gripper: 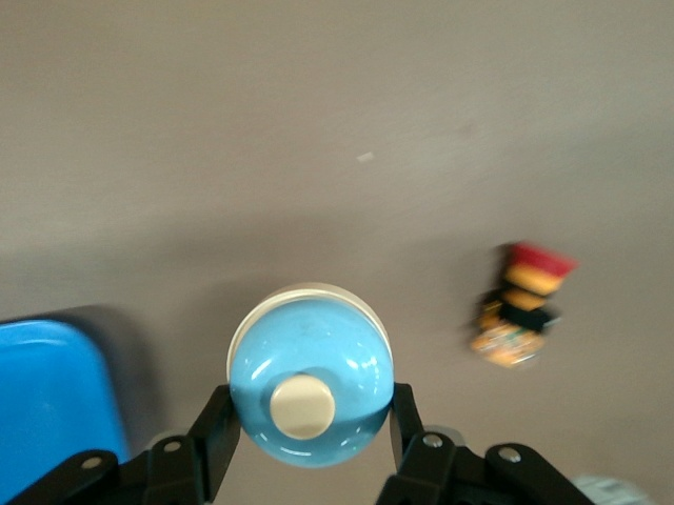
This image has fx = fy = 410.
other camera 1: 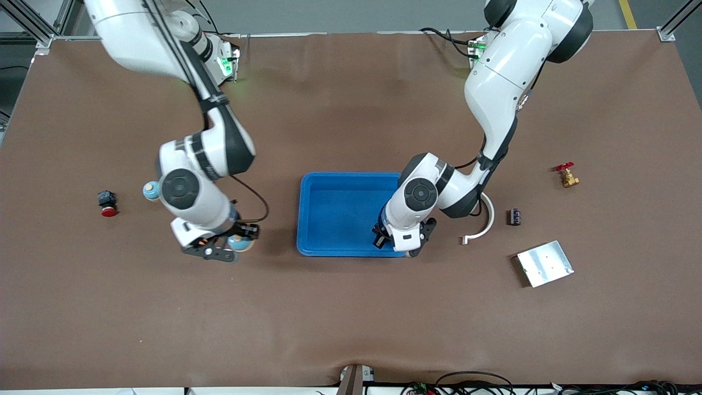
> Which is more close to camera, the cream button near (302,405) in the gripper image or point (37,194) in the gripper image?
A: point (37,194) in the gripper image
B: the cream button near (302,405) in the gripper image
B
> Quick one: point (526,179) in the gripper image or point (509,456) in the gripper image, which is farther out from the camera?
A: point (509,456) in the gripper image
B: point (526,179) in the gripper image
B
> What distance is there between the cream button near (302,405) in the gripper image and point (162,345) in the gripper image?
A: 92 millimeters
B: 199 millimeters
B
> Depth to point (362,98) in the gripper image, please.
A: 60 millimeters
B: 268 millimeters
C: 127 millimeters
B
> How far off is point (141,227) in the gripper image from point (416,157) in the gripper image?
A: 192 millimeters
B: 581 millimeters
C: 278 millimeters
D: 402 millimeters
A
